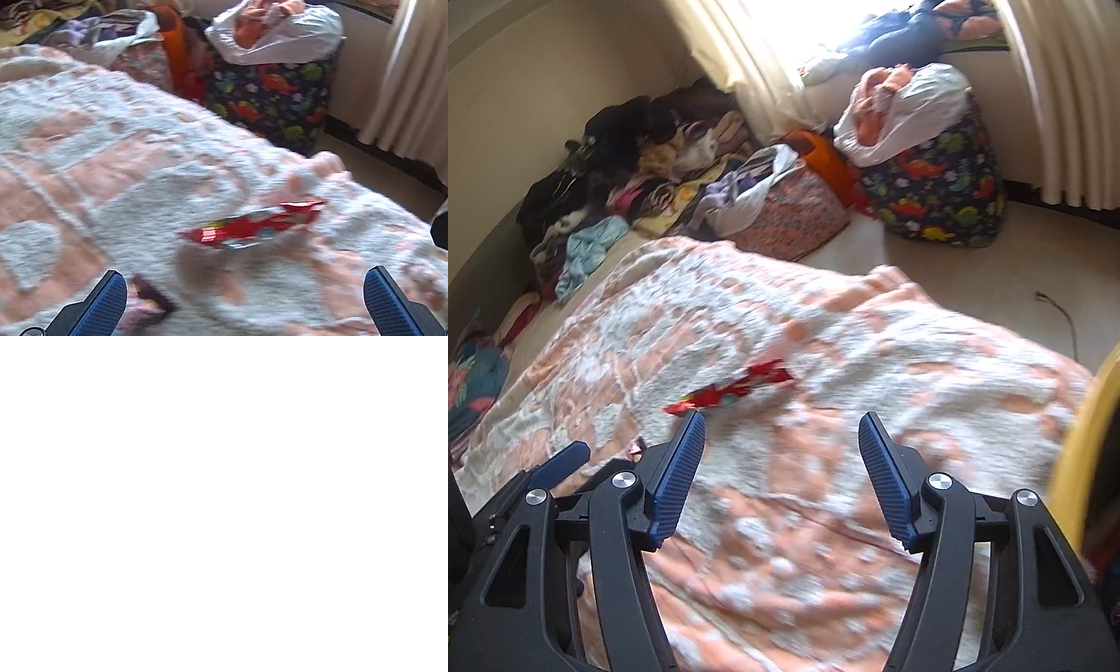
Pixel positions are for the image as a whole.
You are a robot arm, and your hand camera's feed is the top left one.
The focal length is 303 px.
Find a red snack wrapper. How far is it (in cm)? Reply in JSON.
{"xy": [251, 225], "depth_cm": 20.9}
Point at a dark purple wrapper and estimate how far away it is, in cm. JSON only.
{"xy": [149, 308], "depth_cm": 15.1}
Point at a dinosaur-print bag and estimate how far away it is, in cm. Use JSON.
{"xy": [272, 102], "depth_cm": 103.2}
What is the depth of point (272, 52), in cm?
90.1
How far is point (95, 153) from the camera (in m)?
0.246
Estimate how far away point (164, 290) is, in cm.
17.4
